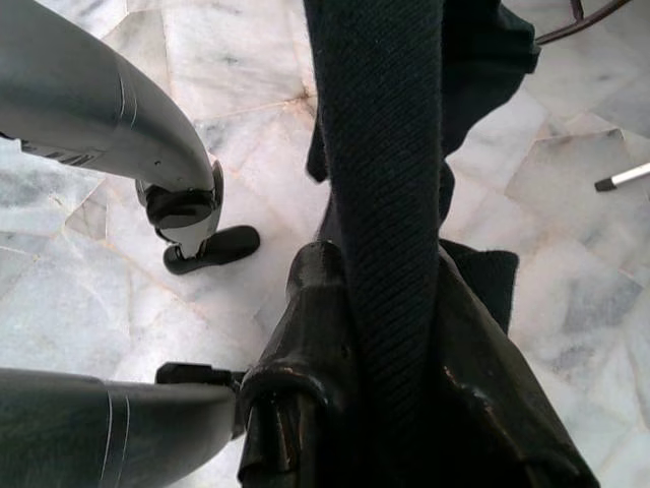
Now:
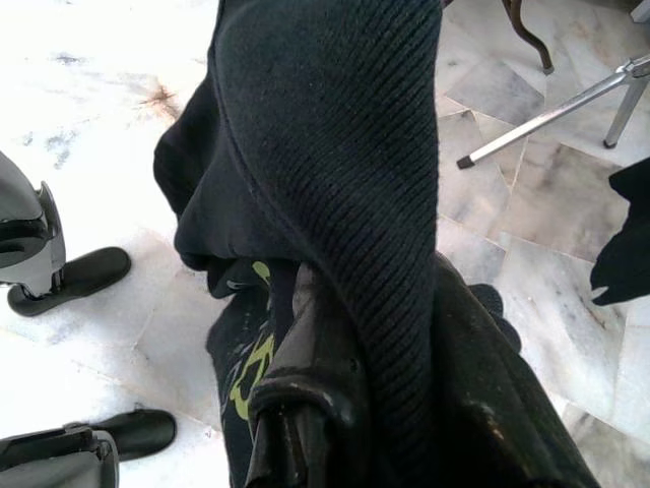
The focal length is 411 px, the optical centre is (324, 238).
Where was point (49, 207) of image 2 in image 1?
[218, 183]
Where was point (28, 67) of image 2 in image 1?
[200, 66]
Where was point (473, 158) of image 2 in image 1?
[615, 180]
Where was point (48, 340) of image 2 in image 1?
[187, 296]
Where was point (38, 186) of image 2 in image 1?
[212, 164]
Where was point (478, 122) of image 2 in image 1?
[627, 143]
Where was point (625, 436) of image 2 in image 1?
out of view
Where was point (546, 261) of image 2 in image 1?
out of view
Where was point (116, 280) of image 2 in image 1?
[246, 254]
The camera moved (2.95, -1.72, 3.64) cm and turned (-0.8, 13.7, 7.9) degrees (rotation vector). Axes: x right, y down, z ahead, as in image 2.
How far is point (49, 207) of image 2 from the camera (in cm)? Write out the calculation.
Same point in image 1: (218, 183)
Lens distortion: small
Without the rotation = (218, 183) rotated by (0.8, -13.7, -7.9) degrees = (96, 195)
Shift in x = 96 - 49 = 47 px
Pixels from centre = 96 - 324 = -228 px
Depth = (focal length * move right - pixels from centre * move ahead) / shift = (411 * 2.95 - (-228) * 3.64) / 47 = (1212.45 - (-829.92)) / 47 = 2042.37 / 47 = 43.5 cm
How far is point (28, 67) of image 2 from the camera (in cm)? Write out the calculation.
Same point in image 1: (200, 66)
Lens distortion: small
Without the rotation = (200, 66) rotated by (0.8, -13.7, -7.9) degrees = (54, 67)
Shift in x = 54 - 28 = 26 px
Pixels from centre = 54 - 324 = -270 px
Depth = (focal length * move right - pixels from centre * move ahead) / shift = (411 * 2.95 - (-270) * 3.64) / 26 = (1212.45 - (-982.8)) / 26 = 2195.25 / 26 = 84.4 cm
